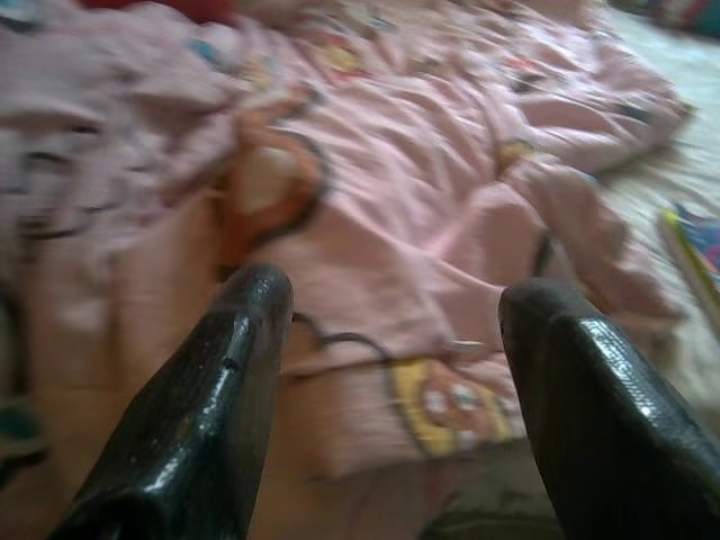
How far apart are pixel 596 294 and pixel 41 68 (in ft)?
1.306

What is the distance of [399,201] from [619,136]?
0.317 meters

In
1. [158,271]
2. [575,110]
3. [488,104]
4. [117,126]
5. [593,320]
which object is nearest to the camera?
[593,320]

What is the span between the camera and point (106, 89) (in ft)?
1.082

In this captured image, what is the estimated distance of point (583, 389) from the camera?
0.218 ft

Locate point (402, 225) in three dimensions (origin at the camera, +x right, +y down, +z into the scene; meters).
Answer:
(0.024, -0.025, 0.268)

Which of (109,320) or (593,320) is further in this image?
(109,320)

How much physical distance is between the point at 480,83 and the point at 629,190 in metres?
0.191

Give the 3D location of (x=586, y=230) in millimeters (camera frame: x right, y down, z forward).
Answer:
(140, -24, 282)

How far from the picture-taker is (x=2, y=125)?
28.3cm

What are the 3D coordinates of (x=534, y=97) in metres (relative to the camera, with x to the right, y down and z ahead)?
(0.172, -0.170, 0.450)

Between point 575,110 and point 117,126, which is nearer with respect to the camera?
point 117,126

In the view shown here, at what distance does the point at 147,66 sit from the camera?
0.359 m

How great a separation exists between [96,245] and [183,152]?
9.9 centimetres

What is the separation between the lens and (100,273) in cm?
27.2

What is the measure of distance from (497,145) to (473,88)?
9.0cm

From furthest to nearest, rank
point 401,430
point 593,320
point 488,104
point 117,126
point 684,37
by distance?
1. point 684,37
2. point 488,104
3. point 117,126
4. point 401,430
5. point 593,320

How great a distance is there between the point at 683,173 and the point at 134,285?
55.6 centimetres

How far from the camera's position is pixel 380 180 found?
277mm

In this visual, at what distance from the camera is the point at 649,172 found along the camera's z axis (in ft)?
1.621

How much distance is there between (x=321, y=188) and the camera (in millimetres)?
241

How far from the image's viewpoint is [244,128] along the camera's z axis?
280 millimetres
